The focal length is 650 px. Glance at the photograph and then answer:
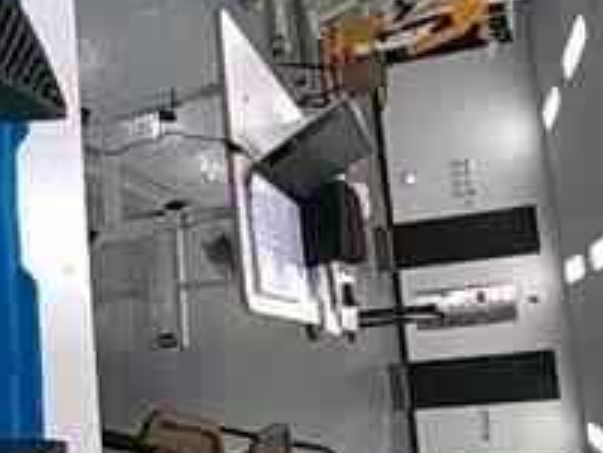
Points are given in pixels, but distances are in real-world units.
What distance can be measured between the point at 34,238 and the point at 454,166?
7.994 m

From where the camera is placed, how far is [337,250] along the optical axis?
155.9 cm

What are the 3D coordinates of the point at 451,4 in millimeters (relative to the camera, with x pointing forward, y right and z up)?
(6231, 1391, 2055)

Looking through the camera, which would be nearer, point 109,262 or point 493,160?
point 109,262

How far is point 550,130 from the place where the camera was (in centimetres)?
817.7

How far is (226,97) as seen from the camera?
1.246 meters

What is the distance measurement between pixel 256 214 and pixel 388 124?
724.8cm

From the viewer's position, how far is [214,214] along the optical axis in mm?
1333

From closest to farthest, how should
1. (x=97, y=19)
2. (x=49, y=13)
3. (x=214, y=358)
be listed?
(x=49, y=13), (x=97, y=19), (x=214, y=358)

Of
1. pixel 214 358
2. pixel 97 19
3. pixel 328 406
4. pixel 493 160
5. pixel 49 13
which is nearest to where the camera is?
pixel 49 13

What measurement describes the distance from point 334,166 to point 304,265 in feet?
0.815

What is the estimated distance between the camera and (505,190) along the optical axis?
26.574 feet

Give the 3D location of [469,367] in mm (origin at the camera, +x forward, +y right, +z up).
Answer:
(8414, 2189, -1851)

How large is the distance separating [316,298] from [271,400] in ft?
6.986

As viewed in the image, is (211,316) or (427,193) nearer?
(211,316)

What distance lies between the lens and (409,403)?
859.9 centimetres

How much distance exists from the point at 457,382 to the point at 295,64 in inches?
206.08

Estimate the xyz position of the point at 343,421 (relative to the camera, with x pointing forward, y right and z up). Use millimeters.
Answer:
(5472, 356, -1674)

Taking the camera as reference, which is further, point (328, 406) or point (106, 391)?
point (328, 406)

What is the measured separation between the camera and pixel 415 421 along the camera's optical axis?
860.5cm

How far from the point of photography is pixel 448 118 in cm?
815.8

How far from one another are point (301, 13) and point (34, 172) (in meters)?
5.354

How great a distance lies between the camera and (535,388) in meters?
8.283
